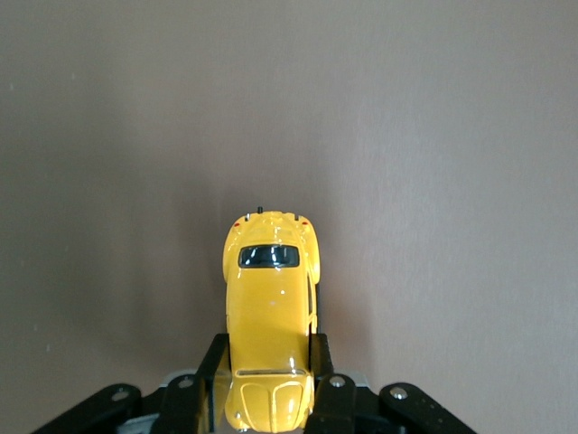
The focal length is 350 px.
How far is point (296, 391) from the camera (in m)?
0.141
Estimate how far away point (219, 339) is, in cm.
15.3
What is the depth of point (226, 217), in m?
0.184
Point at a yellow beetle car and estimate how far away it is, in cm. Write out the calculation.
Pixel: (272, 249)
Edge pixels: (227, 319), (317, 319)
Apparent size = 317 − 227 = 90 px
Real size ≈ 3.9 cm
Distance = focal length × real size / apparent size = 350 × 3.9 / 90 = 15.2 cm
